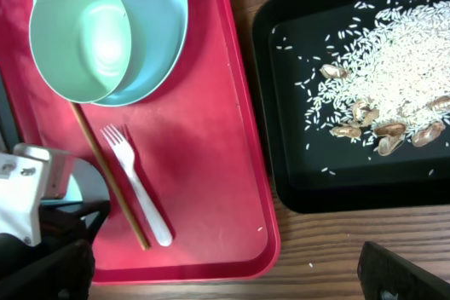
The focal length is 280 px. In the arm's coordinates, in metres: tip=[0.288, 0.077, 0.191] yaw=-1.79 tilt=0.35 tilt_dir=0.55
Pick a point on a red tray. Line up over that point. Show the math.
Red tray: pixel (191, 126)
Where the gripper would land: (271, 158)
Error right in the image ≈ -0.091 m
Error up in the image ≈ 0.024 m
Image right, in the arm's axes = (cos(yaw), sin(yaw)) = (cos(-1.79), sin(-1.79)) = (-0.217, -0.976)
Image up, in the arm's axes = (-sin(yaw), cos(yaw)) = (0.976, -0.217)
Move = error right · image right + error up · image up = -0.091 · (-0.217, -0.976) + 0.024 · (0.976, -0.217) = (0.043, 0.084) m
Goal = tip + move = (0.288, 0.077) + (0.043, 0.084) = (0.331, 0.161) m
Length of the move = √(0.043² + 0.084²) = 0.094 m
Lined up already (within 0.02 m)? 0.094 ≥ 0.02, so no
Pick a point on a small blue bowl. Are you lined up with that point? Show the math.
Small blue bowl: pixel (157, 16)
Where the gripper would land: (271, 158)
Error right in the image ≈ -0.123 m
Error up in the image ≈ 0.137 m
Image right, in the arm's axes = (cos(yaw), sin(yaw)) = (cos(-1.79), sin(-1.79)) = (-0.217, -0.976)
Image up, in the arm's axes = (-sin(yaw), cos(yaw)) = (0.976, -0.217)
Move = error right · image right + error up · image up = -0.123 · (-0.217, -0.976) + 0.137 · (0.976, -0.217) = (0.160, 0.090) m
Goal = tip + move = (0.288, 0.077) + (0.160, 0.090) = (0.448, 0.167) m
Length of the move = √(0.160² + 0.090²) = 0.184 m
Lined up (within 0.02 m)? 0.184 ≥ 0.02, so no
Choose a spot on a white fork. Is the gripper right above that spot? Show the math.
White fork: pixel (124, 153)
Where the gripper would land: (271, 158)
Error right in the image ≈ -0.175 m
Error up in the image ≈ -0.010 m
Image right, in the arm's axes = (cos(yaw), sin(yaw)) = (cos(-1.79), sin(-1.79)) = (-0.217, -0.976)
Image up, in the arm's axes = (-sin(yaw), cos(yaw)) = (0.976, -0.217)
Move = error right · image right + error up · image up = -0.175 · (-0.217, -0.976) + (-0.010) · (0.976, -0.217) = (0.028, 0.173) m
Goal = tip + move = (0.288, 0.077) + (0.028, 0.173) = (0.316, 0.250) m
Length of the move = √(0.028² + 0.173²) = 0.175 m
Lined up (within 0.02 m)? 0.175 ≥ 0.02, so no
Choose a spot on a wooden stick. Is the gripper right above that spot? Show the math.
Wooden stick: pixel (130, 218)
Where the gripper would land: (271, 158)
Error right in the image ≈ -0.174 m
Error up in the image ≈ -0.093 m
Image right, in the arm's axes = (cos(yaw), sin(yaw)) = (cos(-1.79), sin(-1.79)) = (-0.217, -0.976)
Image up, in the arm's axes = (-sin(yaw), cos(yaw)) = (0.976, -0.217)
Move = error right · image right + error up · image up = -0.174 · (-0.217, -0.976) + (-0.093) · (0.976, -0.217) = (-0.053, 0.190) m
Goal = tip + move = (0.288, 0.077) + (-0.053, 0.190) = (0.235, 0.267) m
Length of the move = √((-0.053)² + 0.190²) = 0.197 m
Lined up (within 0.02 m)? 0.197 ≥ 0.02, so no
